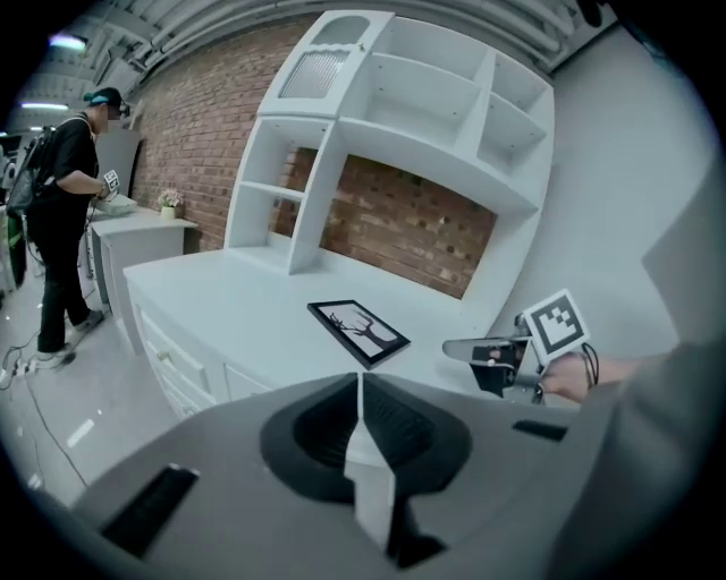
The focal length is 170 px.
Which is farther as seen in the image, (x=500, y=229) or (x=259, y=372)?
(x=500, y=229)

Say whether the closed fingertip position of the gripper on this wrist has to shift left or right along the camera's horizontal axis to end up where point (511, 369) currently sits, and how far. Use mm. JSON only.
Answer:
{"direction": "right", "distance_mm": 184}

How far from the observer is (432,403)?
0.215 feet

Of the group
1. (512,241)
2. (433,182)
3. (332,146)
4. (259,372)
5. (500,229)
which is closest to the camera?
(259,372)

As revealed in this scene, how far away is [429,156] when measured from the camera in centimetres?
43.5

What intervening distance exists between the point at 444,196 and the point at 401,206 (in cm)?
20.9

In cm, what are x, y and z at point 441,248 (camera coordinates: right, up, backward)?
(38.0, 19.8, -75.3)

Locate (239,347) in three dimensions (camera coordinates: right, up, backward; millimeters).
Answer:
(-177, -83, -213)

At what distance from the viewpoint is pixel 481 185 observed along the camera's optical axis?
1.489 ft

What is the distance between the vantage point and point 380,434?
0.288ft

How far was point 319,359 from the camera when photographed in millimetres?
254

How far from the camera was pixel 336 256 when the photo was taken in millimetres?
726

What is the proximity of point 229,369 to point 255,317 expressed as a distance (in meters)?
0.11

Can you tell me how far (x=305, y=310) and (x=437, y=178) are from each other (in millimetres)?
665

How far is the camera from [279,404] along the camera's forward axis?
0.06 m

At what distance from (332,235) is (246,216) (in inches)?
14.97

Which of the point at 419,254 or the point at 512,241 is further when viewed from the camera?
the point at 419,254

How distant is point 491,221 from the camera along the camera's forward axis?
2.246 feet

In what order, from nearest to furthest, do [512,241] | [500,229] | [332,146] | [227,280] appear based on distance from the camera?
[227,280] → [332,146] → [512,241] → [500,229]

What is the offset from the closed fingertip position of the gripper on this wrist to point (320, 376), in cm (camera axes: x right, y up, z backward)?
(-6.5, -6.9, -11.4)

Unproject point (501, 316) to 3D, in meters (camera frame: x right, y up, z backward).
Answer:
(0.769, -0.143, -0.779)

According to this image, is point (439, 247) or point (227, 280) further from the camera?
point (439, 247)

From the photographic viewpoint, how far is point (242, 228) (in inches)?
21.93

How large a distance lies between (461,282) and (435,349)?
0.54m

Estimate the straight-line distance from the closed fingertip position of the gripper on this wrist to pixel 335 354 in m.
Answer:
0.18

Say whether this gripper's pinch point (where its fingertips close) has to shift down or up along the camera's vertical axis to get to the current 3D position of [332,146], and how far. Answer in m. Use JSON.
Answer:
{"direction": "up", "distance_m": 0.508}
